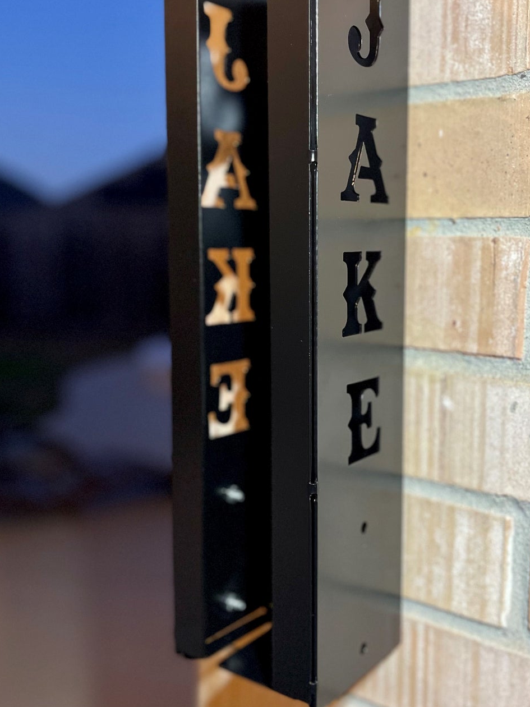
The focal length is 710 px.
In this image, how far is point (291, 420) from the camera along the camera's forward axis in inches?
15.0

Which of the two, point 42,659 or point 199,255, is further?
point 42,659

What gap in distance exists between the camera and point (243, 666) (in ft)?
1.47

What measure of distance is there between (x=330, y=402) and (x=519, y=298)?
0.13 meters

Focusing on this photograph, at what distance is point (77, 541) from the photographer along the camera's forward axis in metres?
2.61

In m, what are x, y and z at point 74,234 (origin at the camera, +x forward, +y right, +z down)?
(2.14, -0.57, -0.36)

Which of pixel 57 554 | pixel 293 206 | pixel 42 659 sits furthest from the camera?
pixel 57 554

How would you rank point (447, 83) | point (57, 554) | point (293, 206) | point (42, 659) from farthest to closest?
point (57, 554) > point (42, 659) > point (447, 83) > point (293, 206)

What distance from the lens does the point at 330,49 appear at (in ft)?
1.16

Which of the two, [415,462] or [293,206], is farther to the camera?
[415,462]

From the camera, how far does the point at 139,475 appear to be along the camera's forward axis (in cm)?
263

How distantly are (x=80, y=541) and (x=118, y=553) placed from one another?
143mm

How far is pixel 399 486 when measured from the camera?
1.57 ft

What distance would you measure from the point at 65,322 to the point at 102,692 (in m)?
1.20

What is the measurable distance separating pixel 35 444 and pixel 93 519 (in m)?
0.43

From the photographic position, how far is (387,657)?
0.50 metres

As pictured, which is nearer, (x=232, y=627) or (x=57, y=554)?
(x=232, y=627)

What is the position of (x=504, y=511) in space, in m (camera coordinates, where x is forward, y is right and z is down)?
(0.45, 0.15, 0.10)

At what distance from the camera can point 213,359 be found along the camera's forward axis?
413mm

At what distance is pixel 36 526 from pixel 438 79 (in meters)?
2.33

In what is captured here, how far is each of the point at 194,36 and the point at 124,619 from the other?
220 cm

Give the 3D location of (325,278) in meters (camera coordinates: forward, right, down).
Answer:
(0.37, 0.03, -0.04)

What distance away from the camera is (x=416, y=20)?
44cm
